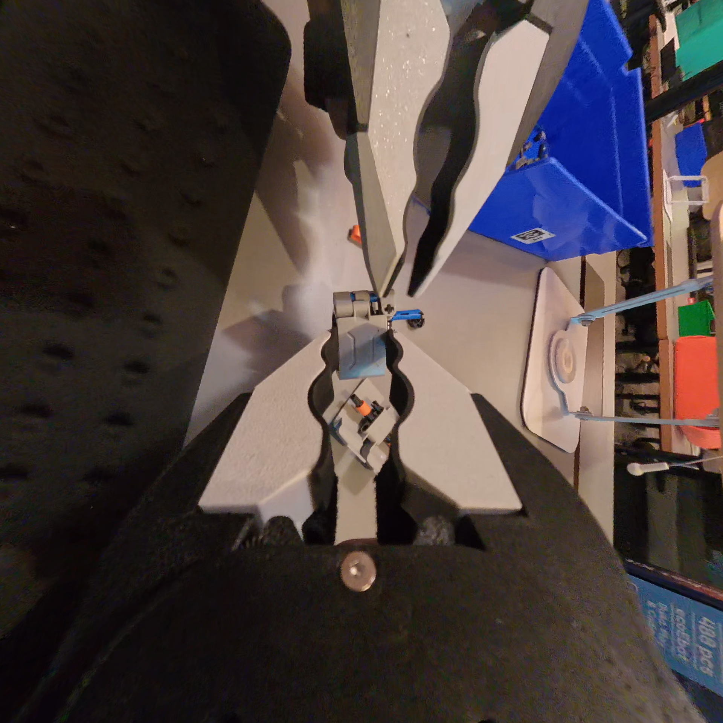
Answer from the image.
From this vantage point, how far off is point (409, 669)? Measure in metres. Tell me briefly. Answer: Point (409, 669) sits about 0.040 m away.
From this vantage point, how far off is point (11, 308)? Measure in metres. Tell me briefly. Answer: Point (11, 308) sits about 0.105 m away.
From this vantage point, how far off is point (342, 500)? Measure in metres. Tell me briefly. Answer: Point (342, 500) sits about 0.205 m away.
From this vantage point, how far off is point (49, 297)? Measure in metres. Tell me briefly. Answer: Point (49, 297) sits about 0.112 m away.
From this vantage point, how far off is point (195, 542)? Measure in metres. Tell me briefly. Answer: Point (195, 542) sits about 0.057 m away.
